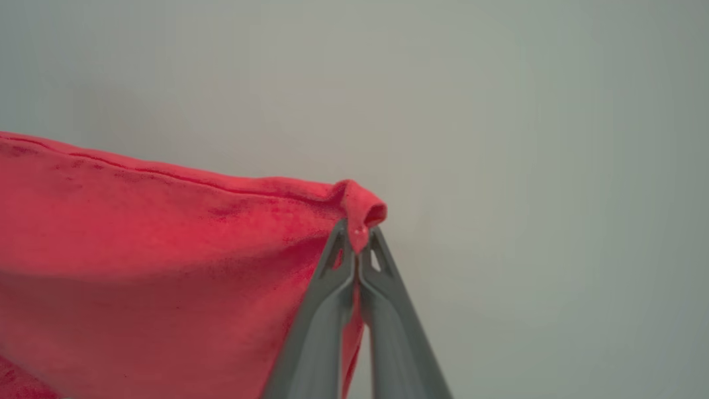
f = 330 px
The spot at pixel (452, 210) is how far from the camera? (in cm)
Approximately 27 cm

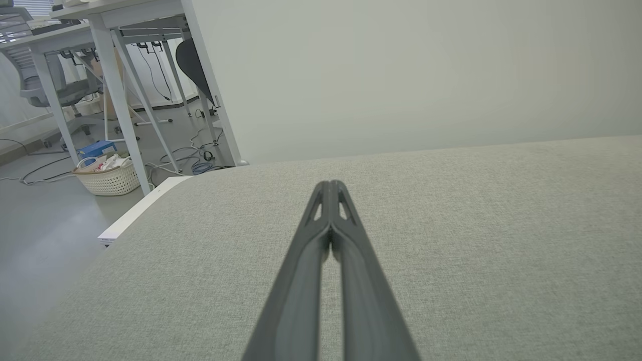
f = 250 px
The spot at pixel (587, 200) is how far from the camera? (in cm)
Approximately 29 cm

